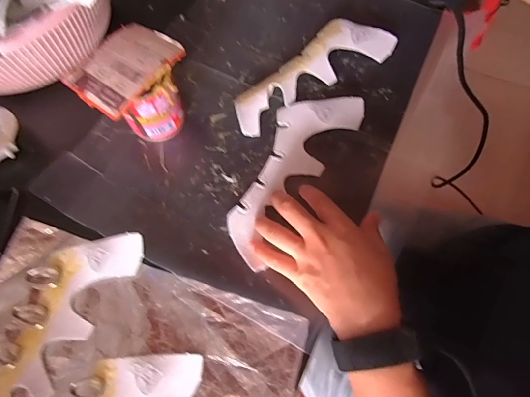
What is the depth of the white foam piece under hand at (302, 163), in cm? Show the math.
Edges: (358, 97), (247, 265)
Actual size ~ 21.1 cm
Size in pixels = sqrt((358 - 247)**2 + (265 - 97)**2) = 201 px
Focal length ~ 360 px
Distance from the camera = focal length * actual size / size in pixels = 360 * 21.1 / 201 = 37.8 cm
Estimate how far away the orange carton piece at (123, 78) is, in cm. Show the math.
Edges: (85, 103), (160, 32)
Actual size ~ 10.1 cm
Size in pixels = sqrt((160 - 85)**2 + (103 - 32)**2) = 103 px
Distance from the camera = focal length * actual size / size in pixels = 360 * 10.1 / 103 = 35.3 cm
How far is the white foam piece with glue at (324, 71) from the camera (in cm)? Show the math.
Edges: (239, 125), (393, 34)
Actual size ~ 20.6 cm
Size in pixels = sqrt((393 - 239)**2 + (125 - 34)**2) = 179 px
Distance from the camera = focal length * actual size / size in pixels = 360 * 20.6 / 179 = 41.4 cm
